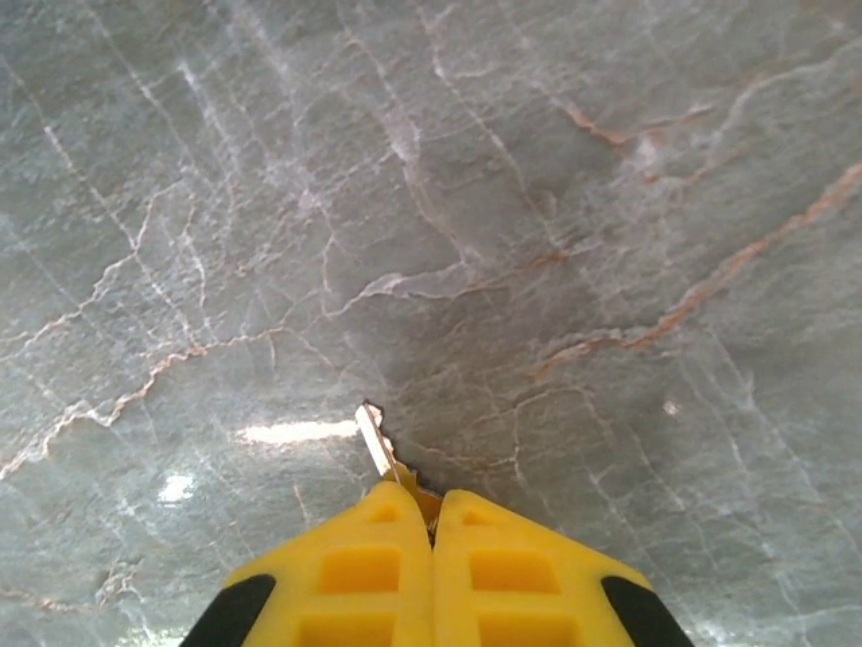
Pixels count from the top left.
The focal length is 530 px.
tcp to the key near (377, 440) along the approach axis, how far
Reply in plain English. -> The approach depth from the fingertips to the key near (377, 440) is about 5mm.
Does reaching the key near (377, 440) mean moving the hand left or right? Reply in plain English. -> The key near (377, 440) lies to the gripper's left.
